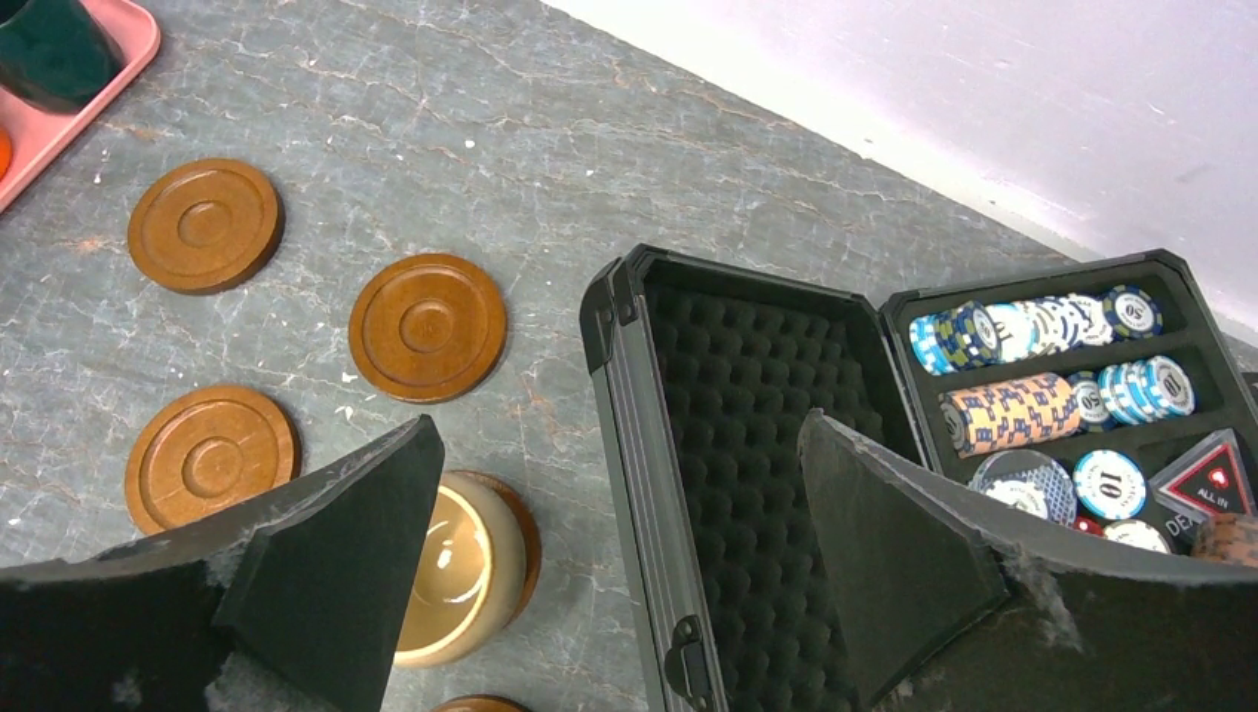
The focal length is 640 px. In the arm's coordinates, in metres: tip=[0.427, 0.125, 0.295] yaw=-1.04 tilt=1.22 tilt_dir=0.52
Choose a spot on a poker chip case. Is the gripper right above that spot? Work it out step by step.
Poker chip case: pixel (727, 347)
Spot straight below the gripper: (615, 495)
Error right in the image: about 0.057 m
Error up in the image: about 0.079 m
Image right, in the arm's axes = (cos(yaw), sin(yaw)) = (cos(-1.04), sin(-1.04)) = (0.506, -0.862)
Image up, in the arm's axes = (-sin(yaw), cos(yaw)) = (0.862, 0.506)
Move = error right * image right + error up * image up = 0.057 * (0.506, -0.862) + 0.079 * (0.862, 0.506) = (0.097, -0.009) m
Target = tip + move = (0.427, 0.125) + (0.097, -0.009) = (0.524, 0.116) m
Length of the move = sqrt(0.097^2 + (-0.009)^2) = 0.097 m
Lined up (within 0.02 m)? 0.097 >= 0.02, so no
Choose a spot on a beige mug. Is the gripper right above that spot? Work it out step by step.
Beige mug: pixel (482, 594)
Spot straight below the gripper: (615, 495)
Error right in the image: about -0.065 m
Error up in the image: about -0.040 m
Image right, in the arm's axes = (cos(yaw), sin(yaw)) = (cos(-1.04), sin(-1.04)) = (0.506, -0.862)
Image up, in the arm's axes = (-sin(yaw), cos(yaw)) = (0.862, 0.506)
Move = error right * image right + error up * image up = -0.065 * (0.506, -0.862) + (-0.040) * (0.862, 0.506) = (-0.067, 0.036) m
Target = tip + move = (0.427, 0.125) + (-0.067, 0.036) = (0.360, 0.161) m
Length of the move = sqrt((-0.067)^2 + 0.036^2) = 0.076 m
Lined up (within 0.02 m)? 0.076 >= 0.02, so no
